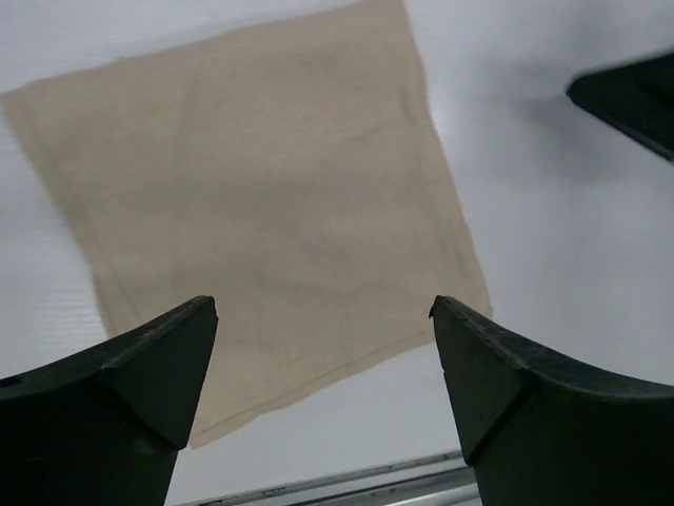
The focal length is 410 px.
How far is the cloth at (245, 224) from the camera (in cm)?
28.1
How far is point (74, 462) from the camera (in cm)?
7.1
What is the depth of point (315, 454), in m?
0.330
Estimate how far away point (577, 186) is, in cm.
35.3
